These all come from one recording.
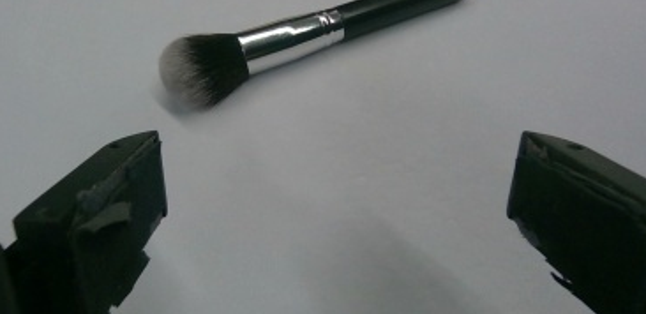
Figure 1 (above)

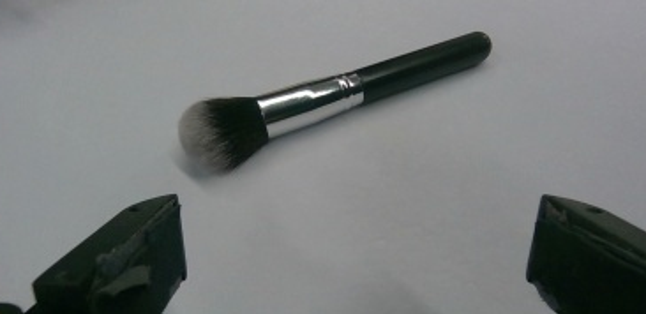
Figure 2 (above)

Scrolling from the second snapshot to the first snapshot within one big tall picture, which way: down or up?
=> down
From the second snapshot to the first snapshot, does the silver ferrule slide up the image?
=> yes
